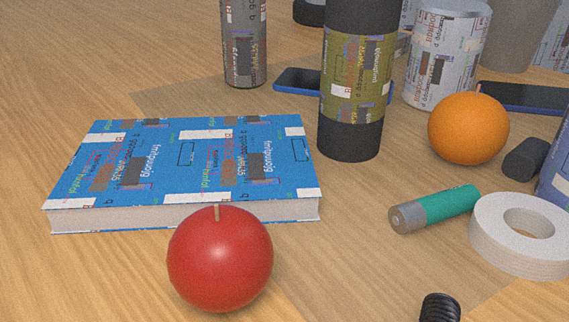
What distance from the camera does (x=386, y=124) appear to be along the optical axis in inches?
17.45

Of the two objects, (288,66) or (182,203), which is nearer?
(182,203)

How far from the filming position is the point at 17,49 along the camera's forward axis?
0.629 meters

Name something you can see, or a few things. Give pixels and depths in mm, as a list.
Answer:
- can (444, 50): 423 mm
- plug (525, 159): 347 mm
- book (184, 173): 322 mm

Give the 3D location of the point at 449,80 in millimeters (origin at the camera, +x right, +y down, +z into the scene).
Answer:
(172, -84, 438)

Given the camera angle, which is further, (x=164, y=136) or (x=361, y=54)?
(x=164, y=136)

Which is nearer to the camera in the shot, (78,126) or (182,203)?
(182,203)

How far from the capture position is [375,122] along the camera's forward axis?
364mm

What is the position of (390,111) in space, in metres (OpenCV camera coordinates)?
(0.118, -0.055, 0.469)

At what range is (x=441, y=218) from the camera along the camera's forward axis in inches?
11.90

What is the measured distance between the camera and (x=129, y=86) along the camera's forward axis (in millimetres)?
517

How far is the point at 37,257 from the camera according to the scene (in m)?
0.279

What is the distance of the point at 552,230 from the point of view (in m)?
0.285

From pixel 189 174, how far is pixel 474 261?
0.211 m

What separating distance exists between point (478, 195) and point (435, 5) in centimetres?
21.6

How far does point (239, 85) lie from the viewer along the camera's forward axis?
507 millimetres

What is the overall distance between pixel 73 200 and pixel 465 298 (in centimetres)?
26.5

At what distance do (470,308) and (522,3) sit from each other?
0.427 m
